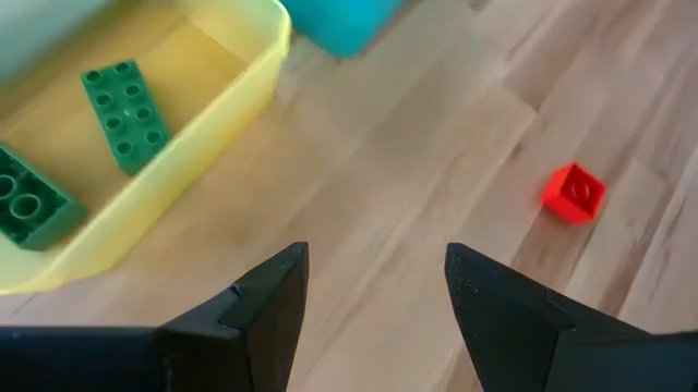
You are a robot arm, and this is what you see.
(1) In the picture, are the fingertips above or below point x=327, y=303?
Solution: Above
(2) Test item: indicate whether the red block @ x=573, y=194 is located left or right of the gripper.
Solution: right
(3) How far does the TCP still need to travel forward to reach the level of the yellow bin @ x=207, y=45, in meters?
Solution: 0.169
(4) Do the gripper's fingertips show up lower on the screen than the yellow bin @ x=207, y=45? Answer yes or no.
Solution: Yes
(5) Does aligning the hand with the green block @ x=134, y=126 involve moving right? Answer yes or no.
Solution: No
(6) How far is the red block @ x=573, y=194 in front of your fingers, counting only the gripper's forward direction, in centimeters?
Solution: 14.0
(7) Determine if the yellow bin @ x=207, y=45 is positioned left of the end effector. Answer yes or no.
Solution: Yes
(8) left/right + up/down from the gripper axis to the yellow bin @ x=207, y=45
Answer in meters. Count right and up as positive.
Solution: (-0.111, 0.073)
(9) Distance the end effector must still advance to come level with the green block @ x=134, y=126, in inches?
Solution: 4.2
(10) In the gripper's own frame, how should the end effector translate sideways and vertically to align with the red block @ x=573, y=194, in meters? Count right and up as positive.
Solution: (0.147, -0.026)
